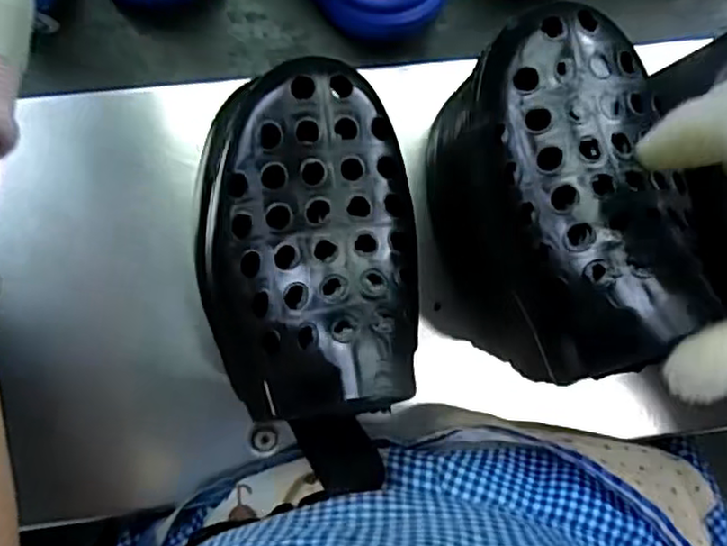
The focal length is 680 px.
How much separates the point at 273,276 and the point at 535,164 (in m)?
0.109

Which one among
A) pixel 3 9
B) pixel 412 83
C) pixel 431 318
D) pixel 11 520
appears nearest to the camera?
pixel 3 9

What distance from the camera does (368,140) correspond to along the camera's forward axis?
274 millimetres

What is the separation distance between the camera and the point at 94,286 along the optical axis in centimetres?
43.5

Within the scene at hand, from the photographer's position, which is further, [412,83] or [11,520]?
[412,83]

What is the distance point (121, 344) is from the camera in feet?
1.555

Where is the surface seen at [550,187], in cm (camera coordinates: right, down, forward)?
(6.8, -3.1, 24.7)

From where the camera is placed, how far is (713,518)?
388mm

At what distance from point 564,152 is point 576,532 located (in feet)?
0.621

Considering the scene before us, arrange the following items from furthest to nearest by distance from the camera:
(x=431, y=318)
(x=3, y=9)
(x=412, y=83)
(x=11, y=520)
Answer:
(x=412, y=83) → (x=431, y=318) → (x=11, y=520) → (x=3, y=9)

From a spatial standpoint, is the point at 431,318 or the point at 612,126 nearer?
the point at 612,126

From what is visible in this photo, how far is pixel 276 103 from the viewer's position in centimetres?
26.8

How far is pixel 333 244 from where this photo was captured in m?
0.265

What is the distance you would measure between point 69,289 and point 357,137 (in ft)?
0.769

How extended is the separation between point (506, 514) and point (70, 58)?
0.337 m

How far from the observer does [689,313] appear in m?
0.219

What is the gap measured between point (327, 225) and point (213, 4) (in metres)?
0.224

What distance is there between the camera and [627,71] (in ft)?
0.867

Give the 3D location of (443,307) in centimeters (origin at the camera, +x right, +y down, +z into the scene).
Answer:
(4.6, 2.0, 39.2)

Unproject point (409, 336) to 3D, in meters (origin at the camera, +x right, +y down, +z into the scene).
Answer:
(0.018, 0.025, 0.269)

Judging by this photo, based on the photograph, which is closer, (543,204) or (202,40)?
(543,204)

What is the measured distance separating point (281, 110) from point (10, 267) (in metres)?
0.198

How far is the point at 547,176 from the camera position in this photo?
248mm
